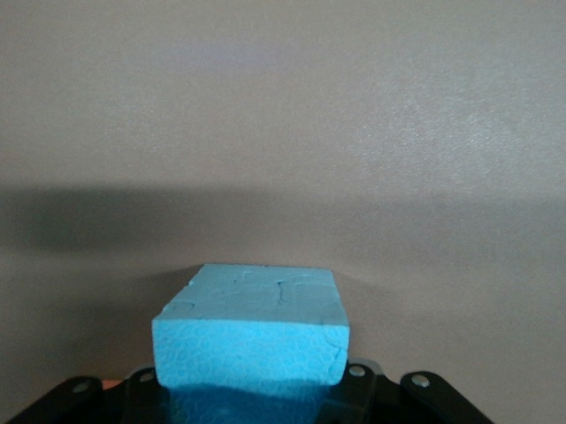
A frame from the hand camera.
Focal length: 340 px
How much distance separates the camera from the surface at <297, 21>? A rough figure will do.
149 mm
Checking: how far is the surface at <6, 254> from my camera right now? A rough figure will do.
163 mm
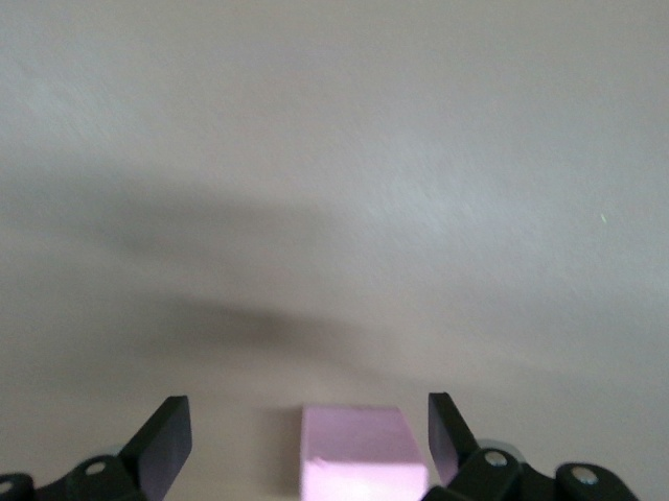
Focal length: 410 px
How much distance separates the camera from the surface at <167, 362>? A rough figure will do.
251 mm
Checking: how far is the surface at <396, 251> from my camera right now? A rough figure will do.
252 mm
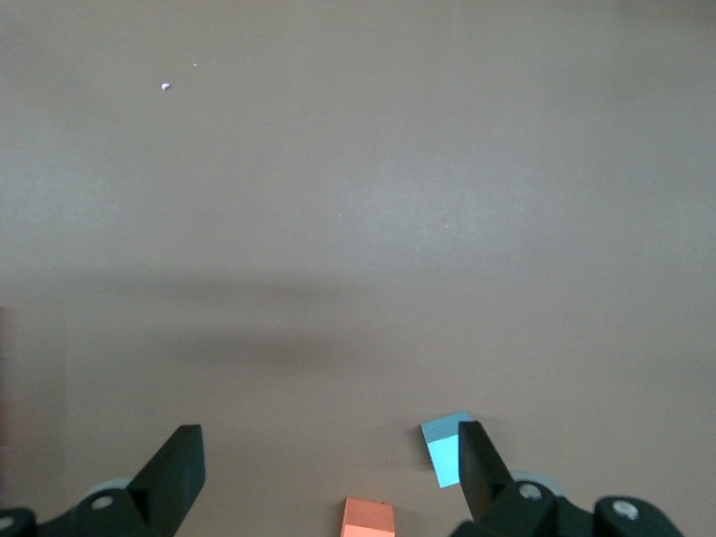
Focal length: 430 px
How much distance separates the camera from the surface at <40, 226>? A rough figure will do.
548 mm
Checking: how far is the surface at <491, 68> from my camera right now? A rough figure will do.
541 mm
